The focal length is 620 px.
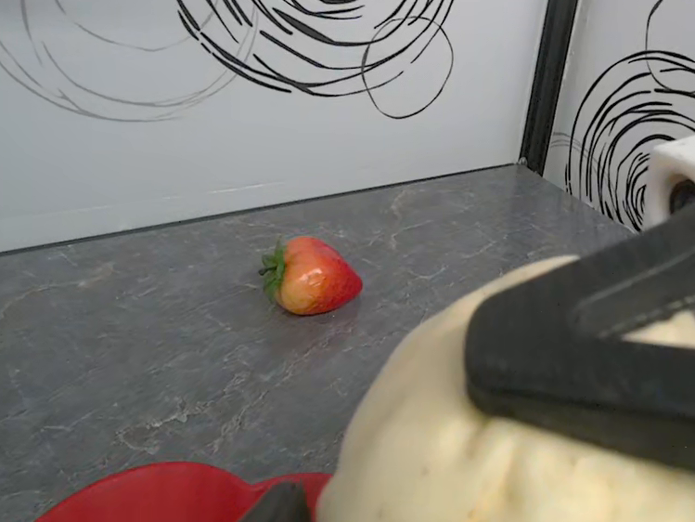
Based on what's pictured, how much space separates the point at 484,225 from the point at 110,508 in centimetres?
43.7

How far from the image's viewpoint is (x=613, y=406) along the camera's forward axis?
0.228ft

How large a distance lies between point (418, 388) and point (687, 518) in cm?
3.7

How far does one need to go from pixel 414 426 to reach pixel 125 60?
58.5 cm

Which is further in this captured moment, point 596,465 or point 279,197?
point 279,197

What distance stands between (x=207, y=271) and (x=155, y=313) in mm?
61

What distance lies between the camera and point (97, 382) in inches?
18.64

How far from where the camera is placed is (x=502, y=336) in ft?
0.27

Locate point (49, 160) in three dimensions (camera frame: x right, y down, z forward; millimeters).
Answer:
(-239, -87, 617)

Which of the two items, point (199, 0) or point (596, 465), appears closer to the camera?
point (596, 465)

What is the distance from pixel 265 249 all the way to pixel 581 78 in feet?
1.52

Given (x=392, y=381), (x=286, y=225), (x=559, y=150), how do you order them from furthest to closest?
(x=559, y=150), (x=286, y=225), (x=392, y=381)

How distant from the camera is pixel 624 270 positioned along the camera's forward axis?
84 mm

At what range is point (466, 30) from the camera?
2.409ft

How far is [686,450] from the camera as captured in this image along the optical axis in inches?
2.63

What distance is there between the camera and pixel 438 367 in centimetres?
8.9

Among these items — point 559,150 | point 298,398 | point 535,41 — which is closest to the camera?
point 298,398

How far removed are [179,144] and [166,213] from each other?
2.56 inches

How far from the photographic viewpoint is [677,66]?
637mm

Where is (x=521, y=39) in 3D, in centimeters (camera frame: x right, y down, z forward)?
(22.8, -27.4, 77.8)

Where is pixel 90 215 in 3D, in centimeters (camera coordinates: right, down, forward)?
(-21.7, -4.5, 65.0)

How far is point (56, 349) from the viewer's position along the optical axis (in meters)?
0.50

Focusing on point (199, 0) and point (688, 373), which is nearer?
point (688, 373)
